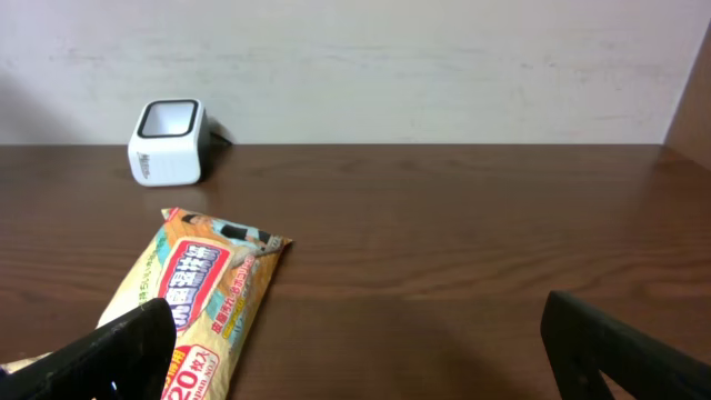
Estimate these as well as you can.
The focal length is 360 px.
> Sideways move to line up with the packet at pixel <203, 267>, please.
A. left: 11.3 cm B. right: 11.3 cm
A. left: 11.3 cm
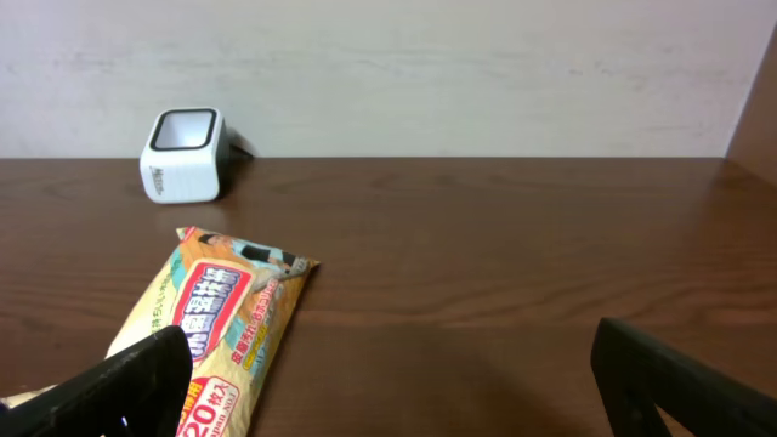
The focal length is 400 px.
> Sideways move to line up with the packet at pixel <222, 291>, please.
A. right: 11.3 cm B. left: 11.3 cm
B. left: 11.3 cm
